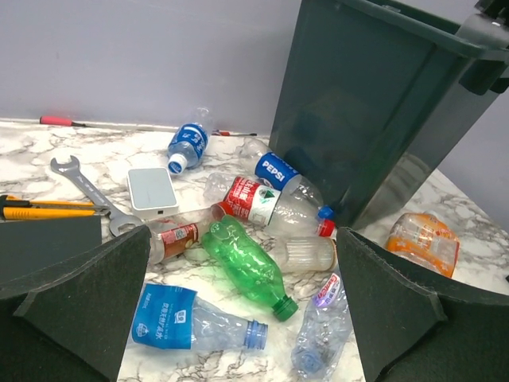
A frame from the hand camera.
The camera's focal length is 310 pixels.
<question>When the green bottle seen at [251, 270] is spotted after the blue label seen at [163, 317] during a straight side-to-side glance across the photo, toward which side, right or left, is the glance moving?</question>
<answer>Right.</answer>
<question>In a y-up frame laid over the photo, is the y component of the offset vector from the blue label seen at [163, 317] toward the red label seen at [177, 239] positive or negative?</question>
<answer>Positive.</answer>
<question>If this image were projected onto a thin translucent screen, which side of the blue label seen at [163, 317] would the green bottle seen at [251, 270] seem to be on, left or right, to someone standing behind the screen?</question>
<answer>Left.</answer>
<question>If only the left half of the picture were blacked out, would the red label seen at [177, 239] be mostly blacked out too?</question>
<answer>Yes.</answer>
